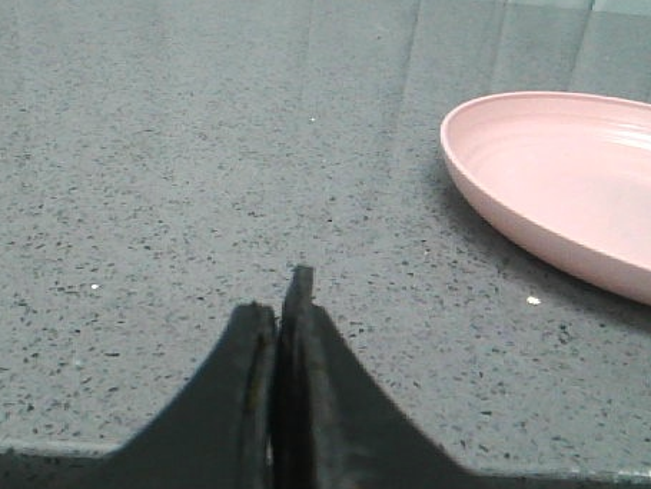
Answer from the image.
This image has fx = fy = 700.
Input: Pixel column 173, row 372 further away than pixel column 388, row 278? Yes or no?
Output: No.
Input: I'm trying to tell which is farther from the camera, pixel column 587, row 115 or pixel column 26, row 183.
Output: Pixel column 587, row 115.
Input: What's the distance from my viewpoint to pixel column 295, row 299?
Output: Roughly 4.6 inches.
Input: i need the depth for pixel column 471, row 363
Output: Roughly 9.2 inches.
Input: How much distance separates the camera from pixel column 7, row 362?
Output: Roughly 8.1 inches.
